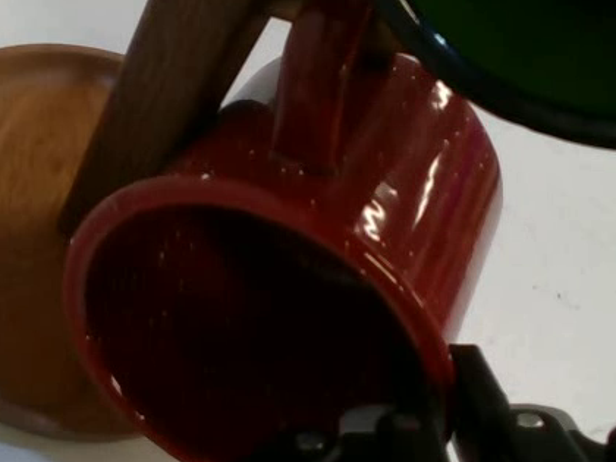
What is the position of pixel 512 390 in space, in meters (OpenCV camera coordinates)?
(0.080, 0.063, 0.350)

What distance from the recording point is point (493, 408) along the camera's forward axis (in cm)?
14.9

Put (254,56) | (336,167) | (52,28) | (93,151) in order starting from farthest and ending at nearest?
(254,56) > (52,28) > (93,151) > (336,167)

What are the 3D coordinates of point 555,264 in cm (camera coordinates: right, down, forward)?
(10.9, 1.5, 39.8)

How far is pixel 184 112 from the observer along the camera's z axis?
0.731 ft

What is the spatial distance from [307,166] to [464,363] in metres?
0.048

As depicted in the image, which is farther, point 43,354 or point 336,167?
point 43,354

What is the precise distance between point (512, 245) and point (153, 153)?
207mm

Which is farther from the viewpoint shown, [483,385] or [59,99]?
[59,99]

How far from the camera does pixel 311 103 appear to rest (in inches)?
6.76

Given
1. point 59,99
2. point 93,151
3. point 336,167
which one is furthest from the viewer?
point 59,99

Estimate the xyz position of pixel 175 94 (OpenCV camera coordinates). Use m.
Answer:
(-0.033, -0.034, 0.220)

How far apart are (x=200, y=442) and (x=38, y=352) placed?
0.069 metres

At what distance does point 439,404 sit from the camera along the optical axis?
6.55 inches

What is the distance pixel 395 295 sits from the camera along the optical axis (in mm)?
164

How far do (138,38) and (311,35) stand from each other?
62mm

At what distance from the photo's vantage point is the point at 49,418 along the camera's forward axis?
0.844 ft

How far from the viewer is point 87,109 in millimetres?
315

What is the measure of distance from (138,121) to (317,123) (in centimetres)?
7.5

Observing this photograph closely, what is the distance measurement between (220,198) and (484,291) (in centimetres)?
22.4

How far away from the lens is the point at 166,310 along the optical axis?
235 mm

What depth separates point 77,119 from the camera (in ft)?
1.019

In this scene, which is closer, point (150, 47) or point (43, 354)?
point (150, 47)
